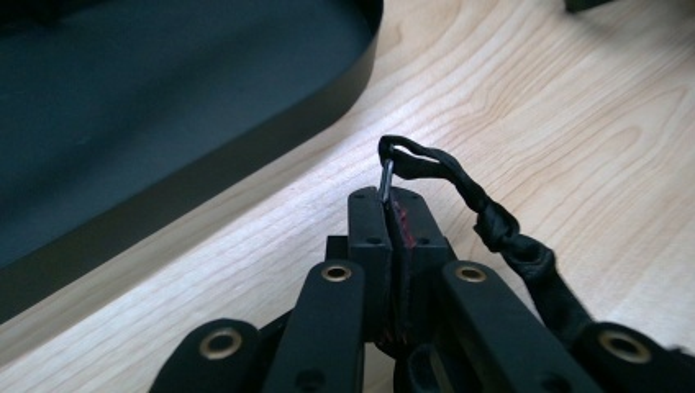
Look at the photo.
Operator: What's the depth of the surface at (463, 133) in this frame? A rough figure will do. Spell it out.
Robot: One hundred seventy-five millimetres.
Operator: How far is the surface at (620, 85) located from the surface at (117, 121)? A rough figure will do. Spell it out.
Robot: Two hundred sixty-two millimetres.
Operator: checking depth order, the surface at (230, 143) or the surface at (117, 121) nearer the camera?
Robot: The surface at (230, 143).
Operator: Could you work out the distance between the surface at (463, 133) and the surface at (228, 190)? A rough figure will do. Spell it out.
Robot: One hundred fourteen millimetres.
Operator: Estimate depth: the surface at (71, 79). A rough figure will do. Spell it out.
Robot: One hundred seventy-three millimetres.
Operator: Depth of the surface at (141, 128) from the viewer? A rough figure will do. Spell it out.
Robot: One hundred sixty-two millimetres.
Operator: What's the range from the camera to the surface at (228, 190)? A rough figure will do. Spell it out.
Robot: One hundred fifty-three millimetres.
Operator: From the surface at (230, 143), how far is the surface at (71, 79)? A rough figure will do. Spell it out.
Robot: One hundred eight millimetres.
